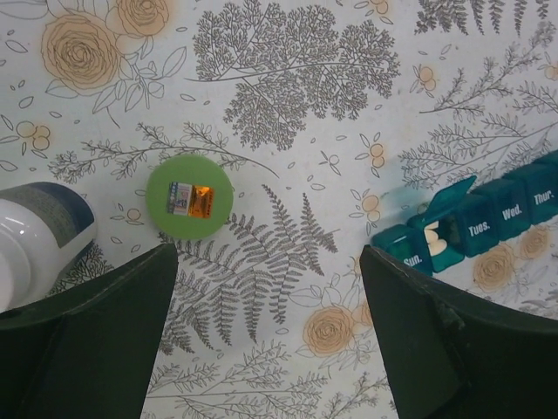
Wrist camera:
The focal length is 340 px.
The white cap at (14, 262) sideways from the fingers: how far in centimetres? Around 9.1 cm left.
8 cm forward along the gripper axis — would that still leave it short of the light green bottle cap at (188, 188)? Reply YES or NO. NO.
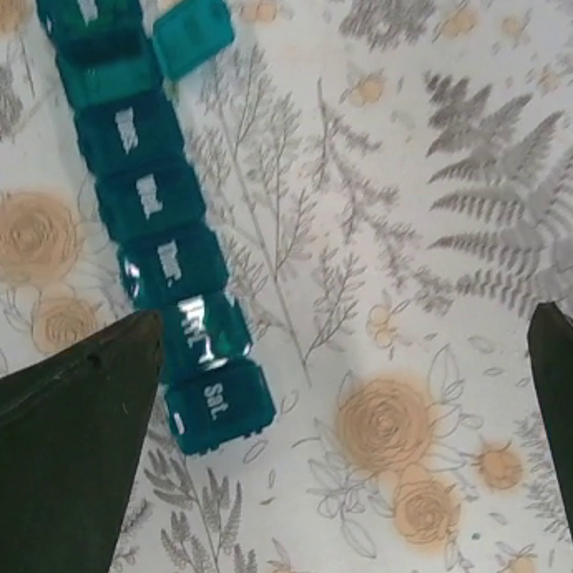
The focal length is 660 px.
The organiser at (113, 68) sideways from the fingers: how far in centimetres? Around 9.7 cm left.
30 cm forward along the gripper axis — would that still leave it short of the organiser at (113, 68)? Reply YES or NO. NO.
